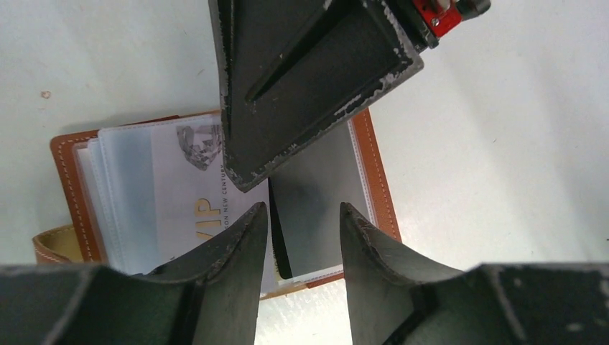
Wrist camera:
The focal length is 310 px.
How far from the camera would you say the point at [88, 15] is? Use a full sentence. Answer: Looking through the camera, the point at [88, 15] is about 6 inches away.
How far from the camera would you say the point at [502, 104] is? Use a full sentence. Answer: Looking through the camera, the point at [502, 104] is about 8 inches away.
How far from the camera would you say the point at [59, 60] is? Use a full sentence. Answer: Looking through the camera, the point at [59, 60] is about 6 inches away.
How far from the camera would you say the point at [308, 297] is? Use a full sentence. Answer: Looking through the camera, the point at [308, 297] is about 7 inches away.
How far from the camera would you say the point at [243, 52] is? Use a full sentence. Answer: Looking through the camera, the point at [243, 52] is about 4 inches away.
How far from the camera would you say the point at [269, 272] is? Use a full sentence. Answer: Looking through the camera, the point at [269, 272] is about 6 inches away.
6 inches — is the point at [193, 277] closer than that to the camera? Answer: Yep
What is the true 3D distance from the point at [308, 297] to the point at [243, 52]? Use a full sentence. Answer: As the crow flies, the point at [308, 297] to the point at [243, 52] is 5 inches.
